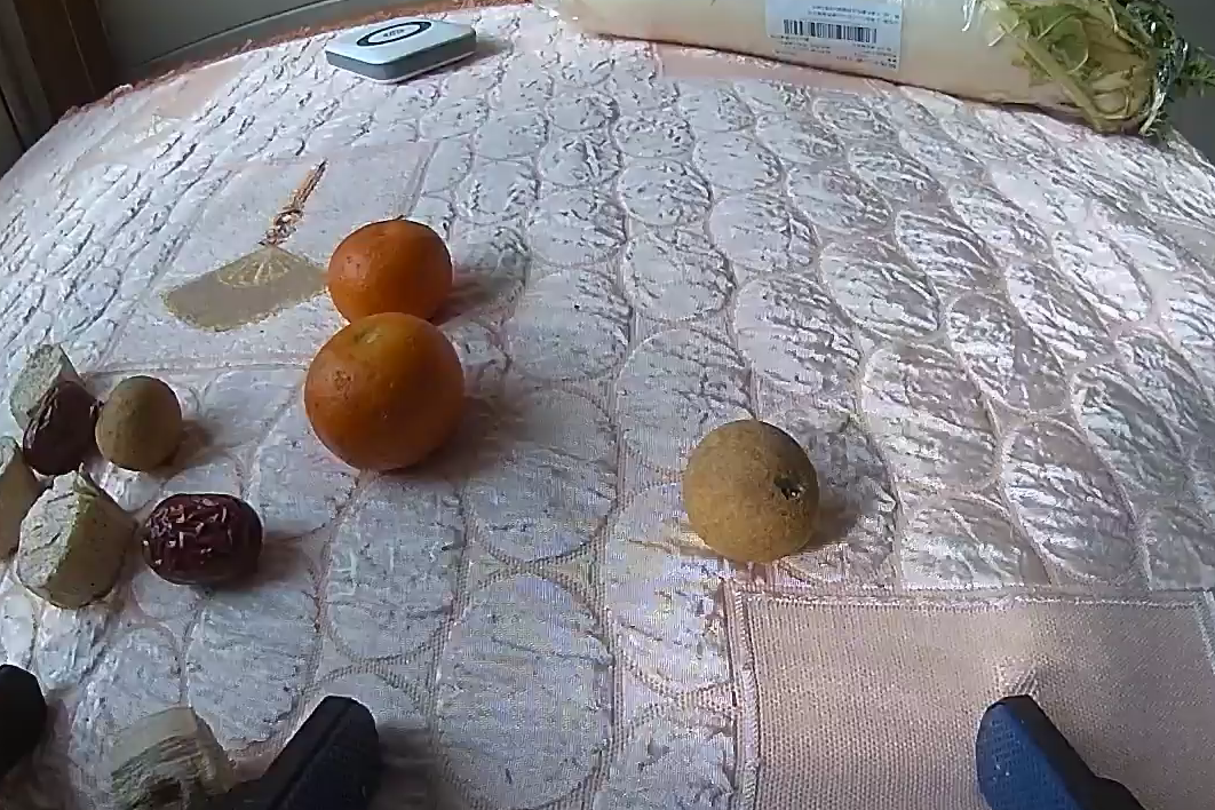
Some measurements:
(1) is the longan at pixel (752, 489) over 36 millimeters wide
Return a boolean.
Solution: False
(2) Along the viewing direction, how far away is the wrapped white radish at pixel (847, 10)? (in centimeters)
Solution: 24.3
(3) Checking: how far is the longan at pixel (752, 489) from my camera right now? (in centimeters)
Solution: 11.9
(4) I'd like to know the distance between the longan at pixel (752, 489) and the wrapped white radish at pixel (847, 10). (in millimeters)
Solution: 254
